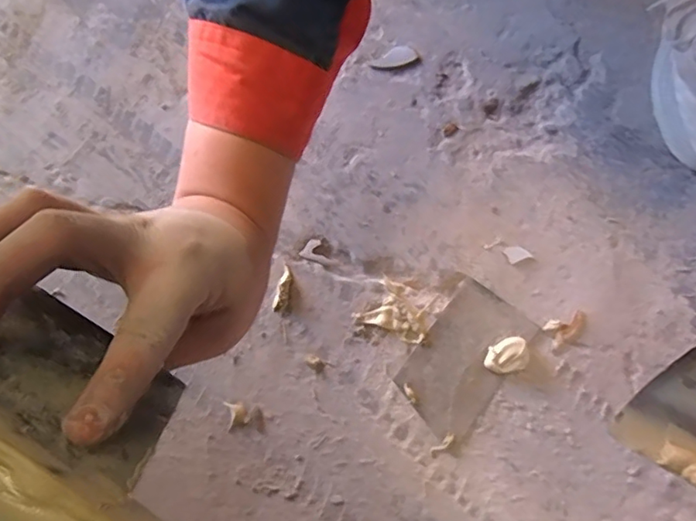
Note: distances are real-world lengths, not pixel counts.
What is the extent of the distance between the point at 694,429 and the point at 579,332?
0.679 ft

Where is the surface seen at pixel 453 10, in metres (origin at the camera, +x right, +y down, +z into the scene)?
(0.101, -0.243, 0.553)

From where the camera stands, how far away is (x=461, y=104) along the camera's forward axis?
1.733 feet

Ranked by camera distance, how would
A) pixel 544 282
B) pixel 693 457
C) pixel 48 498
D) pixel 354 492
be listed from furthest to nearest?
pixel 544 282 → pixel 354 492 → pixel 693 457 → pixel 48 498

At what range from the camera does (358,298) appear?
0.48 meters

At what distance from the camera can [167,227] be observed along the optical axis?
0.791ft

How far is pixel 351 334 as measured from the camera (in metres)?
0.48

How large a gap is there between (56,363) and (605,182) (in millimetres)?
476

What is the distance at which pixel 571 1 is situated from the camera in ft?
1.81

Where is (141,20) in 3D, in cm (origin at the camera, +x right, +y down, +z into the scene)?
(-20.4, -23.7, 54.2)

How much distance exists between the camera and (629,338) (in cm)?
48.8

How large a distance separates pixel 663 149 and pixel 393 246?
0.26 meters

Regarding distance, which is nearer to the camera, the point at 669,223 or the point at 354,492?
the point at 354,492

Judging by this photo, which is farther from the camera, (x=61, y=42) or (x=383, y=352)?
(x=61, y=42)

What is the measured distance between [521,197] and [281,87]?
290 mm

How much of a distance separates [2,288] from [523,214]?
429 millimetres

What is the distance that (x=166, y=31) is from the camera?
0.54 m

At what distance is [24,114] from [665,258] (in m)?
0.60

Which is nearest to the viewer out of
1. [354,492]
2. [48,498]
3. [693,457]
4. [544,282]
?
[48,498]

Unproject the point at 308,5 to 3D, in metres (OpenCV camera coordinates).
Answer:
(-0.021, -0.132, 0.290)

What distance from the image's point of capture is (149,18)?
54.2 cm

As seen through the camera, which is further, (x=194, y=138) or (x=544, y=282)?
(x=544, y=282)

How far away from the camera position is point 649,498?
461 millimetres
